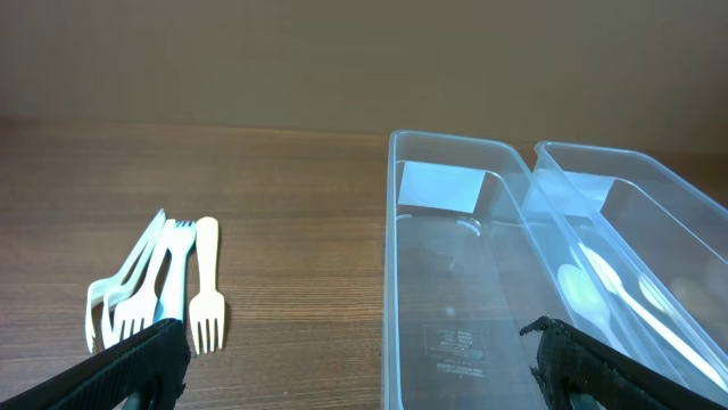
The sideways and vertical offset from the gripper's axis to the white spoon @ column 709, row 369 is 27.3 cm to the right and 17.1 cm down.
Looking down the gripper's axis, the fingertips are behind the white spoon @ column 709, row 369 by 13.3 cm.
